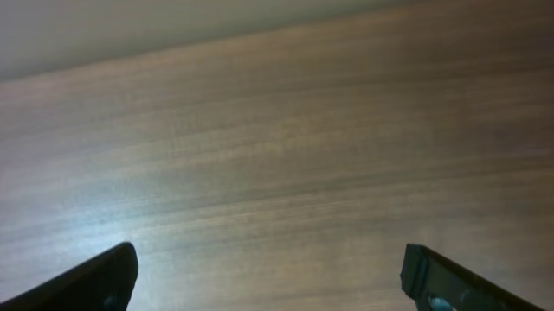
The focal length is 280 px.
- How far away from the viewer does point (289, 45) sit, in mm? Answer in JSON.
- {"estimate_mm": 377}
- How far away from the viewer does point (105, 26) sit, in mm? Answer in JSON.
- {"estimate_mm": 363}
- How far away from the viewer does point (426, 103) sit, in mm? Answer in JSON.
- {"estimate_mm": 327}
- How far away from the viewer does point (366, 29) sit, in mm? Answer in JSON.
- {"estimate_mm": 373}
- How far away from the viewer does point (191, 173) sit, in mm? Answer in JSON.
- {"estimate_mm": 327}
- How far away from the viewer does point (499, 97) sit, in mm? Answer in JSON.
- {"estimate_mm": 321}
